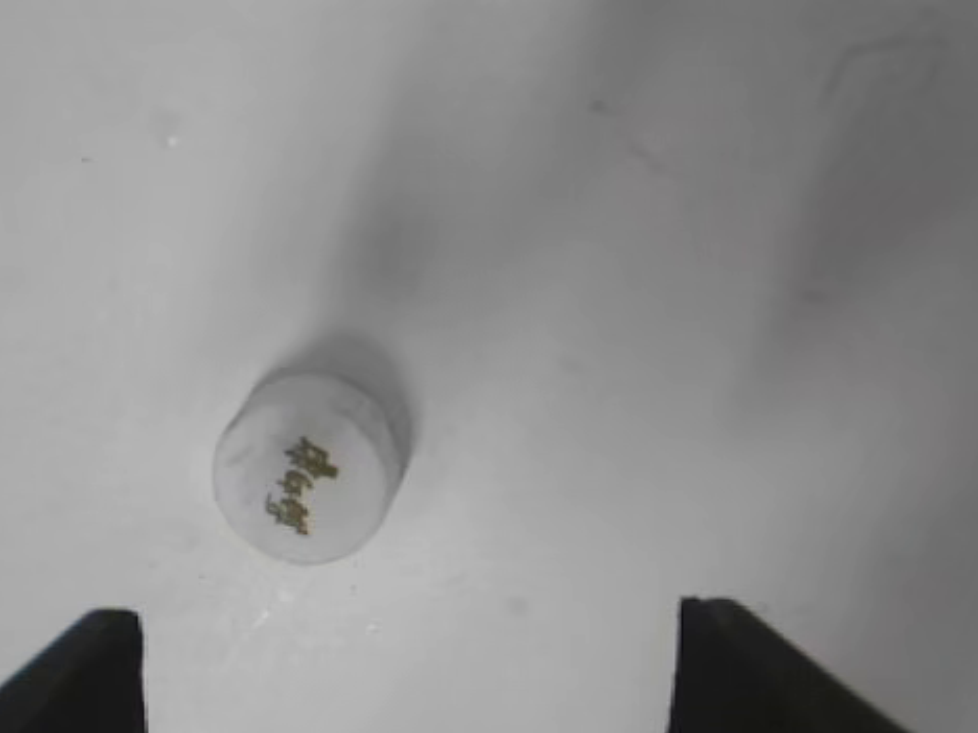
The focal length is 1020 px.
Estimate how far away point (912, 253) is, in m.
0.151
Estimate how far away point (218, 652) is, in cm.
19.2
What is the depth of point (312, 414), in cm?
16.1
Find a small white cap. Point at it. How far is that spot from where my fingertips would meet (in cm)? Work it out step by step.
Where the fingertips would meet: pixel (410, 678), depth ≈ 12.1 cm
Small white cap: pixel (306, 470), depth ≈ 16.2 cm
Ahead = object depth - fingertip depth = 16.2 - 12.1 = 4.1 cm
Right of the fingertips ≈ -1.7 cm
Down from the fingertips ≈ -2.4 cm
Straight-line distance = √(ahead² + right² + down²) = √(4.1² + (-1.7)² + (-2.4)²) = 5.0 cm
